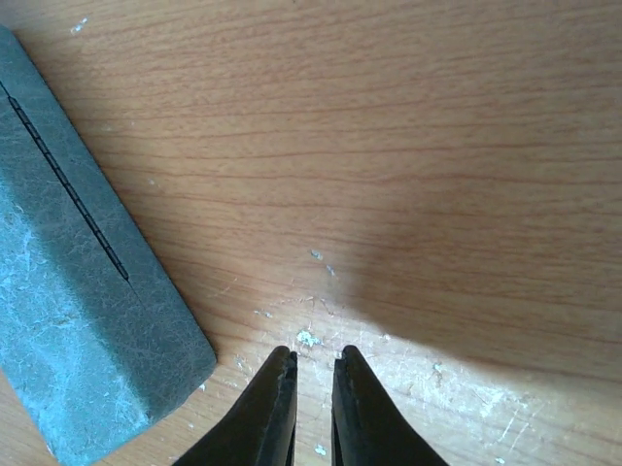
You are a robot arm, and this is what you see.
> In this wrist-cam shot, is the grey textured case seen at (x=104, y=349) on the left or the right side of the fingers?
Left.
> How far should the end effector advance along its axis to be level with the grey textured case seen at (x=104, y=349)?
Around 0.010 m.
